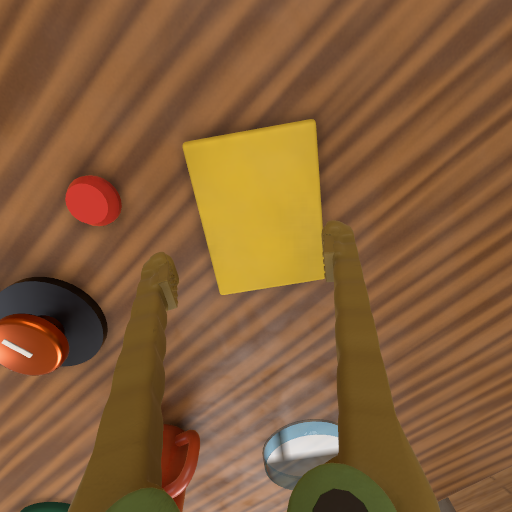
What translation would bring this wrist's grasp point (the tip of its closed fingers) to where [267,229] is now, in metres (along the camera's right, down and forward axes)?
(0.014, -0.018, 0.023)

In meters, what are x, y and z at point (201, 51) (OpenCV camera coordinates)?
(-0.033, -0.124, 0.159)

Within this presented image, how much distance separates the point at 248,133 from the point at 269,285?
11.5cm

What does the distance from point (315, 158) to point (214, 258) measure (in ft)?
0.339

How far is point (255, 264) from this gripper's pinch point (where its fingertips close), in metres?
0.035

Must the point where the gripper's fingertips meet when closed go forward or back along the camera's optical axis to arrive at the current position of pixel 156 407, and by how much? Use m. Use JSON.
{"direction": "back", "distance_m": 0.097}

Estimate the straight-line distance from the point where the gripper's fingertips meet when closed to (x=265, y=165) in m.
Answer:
0.061

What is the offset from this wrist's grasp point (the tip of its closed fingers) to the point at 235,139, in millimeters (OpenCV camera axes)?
(-8, -75, -2)

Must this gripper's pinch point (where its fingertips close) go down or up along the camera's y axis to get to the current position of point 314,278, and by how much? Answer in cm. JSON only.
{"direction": "down", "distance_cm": 2.0}

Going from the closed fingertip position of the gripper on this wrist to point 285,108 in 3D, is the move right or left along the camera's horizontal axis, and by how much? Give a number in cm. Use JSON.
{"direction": "right", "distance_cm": 2.5}

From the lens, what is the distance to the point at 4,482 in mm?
322

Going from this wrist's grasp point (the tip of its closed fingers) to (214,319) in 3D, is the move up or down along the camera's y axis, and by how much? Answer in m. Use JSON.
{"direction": "down", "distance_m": 0.059}

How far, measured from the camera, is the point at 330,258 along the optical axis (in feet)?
0.436

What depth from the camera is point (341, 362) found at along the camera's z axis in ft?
0.234

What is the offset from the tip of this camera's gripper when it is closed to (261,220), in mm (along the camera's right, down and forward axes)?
(9, -25, 20)

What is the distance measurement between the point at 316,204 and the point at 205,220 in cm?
8.2

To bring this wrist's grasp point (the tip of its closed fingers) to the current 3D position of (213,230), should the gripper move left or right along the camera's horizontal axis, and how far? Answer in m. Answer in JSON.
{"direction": "left", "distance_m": 0.027}

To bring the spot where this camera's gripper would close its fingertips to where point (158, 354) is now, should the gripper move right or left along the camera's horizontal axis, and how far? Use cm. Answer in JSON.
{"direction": "left", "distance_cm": 3.1}

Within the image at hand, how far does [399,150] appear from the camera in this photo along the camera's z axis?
0.184m

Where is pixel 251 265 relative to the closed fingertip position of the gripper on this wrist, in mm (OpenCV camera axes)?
(2, 9, 34)
